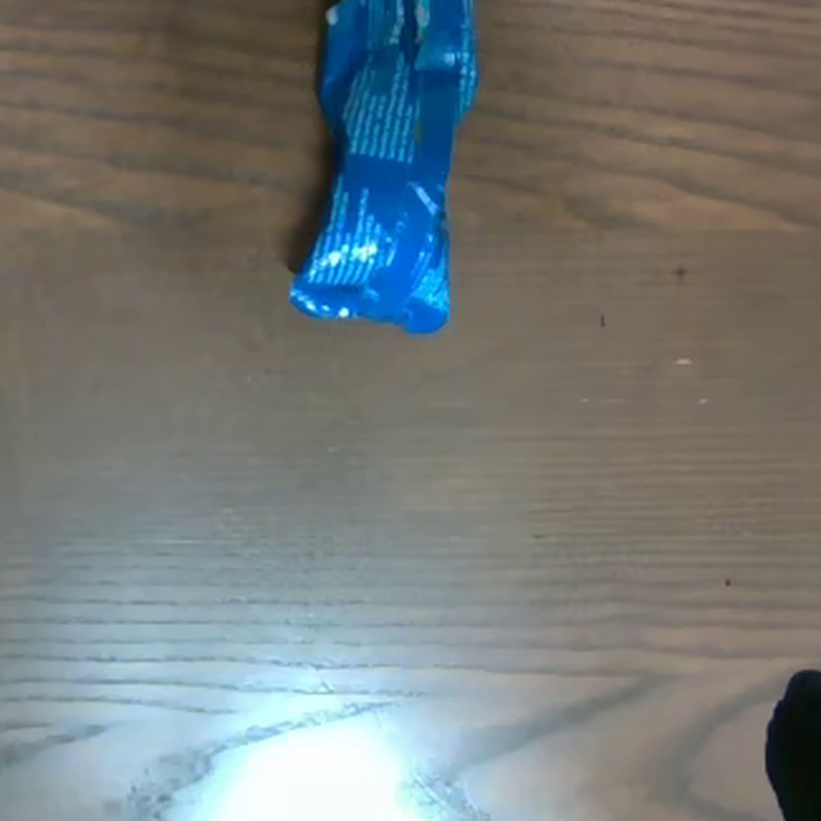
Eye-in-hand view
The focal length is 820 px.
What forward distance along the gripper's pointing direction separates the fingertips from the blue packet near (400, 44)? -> 9.4 in.
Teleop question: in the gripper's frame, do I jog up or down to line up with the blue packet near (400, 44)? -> Up.
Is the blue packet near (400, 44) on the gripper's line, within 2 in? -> No.
